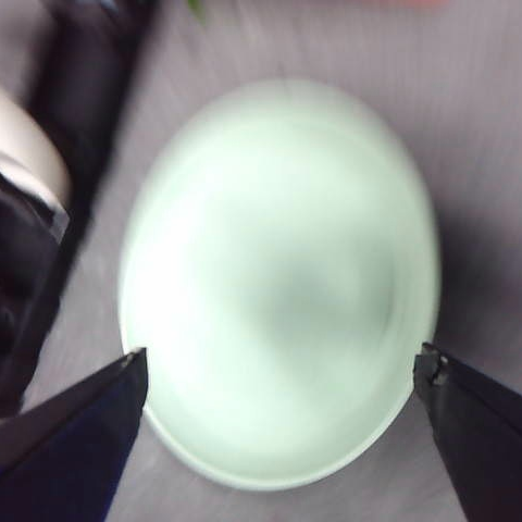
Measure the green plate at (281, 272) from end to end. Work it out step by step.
Real span ≈ 22.9 cm
Opposite edges: (279, 82), (279, 488)
Span in pixels = 488 − 82 = 406 px
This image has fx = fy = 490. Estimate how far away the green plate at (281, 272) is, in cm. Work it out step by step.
Depth = focal length × real span ÷ span in pixels = 490 × 22.9 ÷ 406 = 27.6 cm
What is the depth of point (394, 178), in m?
0.243
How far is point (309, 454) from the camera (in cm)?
24.9
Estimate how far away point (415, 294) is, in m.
0.241
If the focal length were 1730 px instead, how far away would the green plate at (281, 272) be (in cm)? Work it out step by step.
Depth = focal length × real span ÷ span in pixels = 1730 × 22.9 ÷ 406 = 97.6 cm
